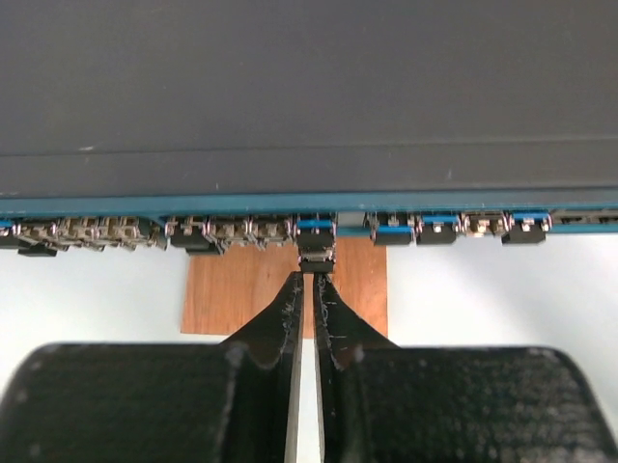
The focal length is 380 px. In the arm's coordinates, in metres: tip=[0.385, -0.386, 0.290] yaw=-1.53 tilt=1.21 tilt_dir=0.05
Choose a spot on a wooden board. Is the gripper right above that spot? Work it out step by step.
Wooden board: pixel (230, 286)
Spot straight below the gripper: (307, 279)
Offset right in the picture ~ -0.096 m
Offset up in the picture ~ 0.047 m
Picture right, in the arm's axes = (cos(yaw), sin(yaw)) = (cos(-1.53), sin(-1.53)) = (0.041, -0.999)
Picture up, in the arm's axes = (-sin(yaw), cos(yaw)) = (0.999, 0.041)
Move = offset right * picture right + offset up * picture up = -0.096 * (0.041, -0.999) + 0.047 * (0.999, 0.041) = (0.043, 0.098) m
Target = tip + move = (0.385, -0.386) + (0.043, 0.098) = (0.428, -0.288) m
Distance to move = sqrt(0.043**2 + 0.098**2) = 0.107 m
Lined up (within 0.02 m)? 0.107 >= 0.02, so no
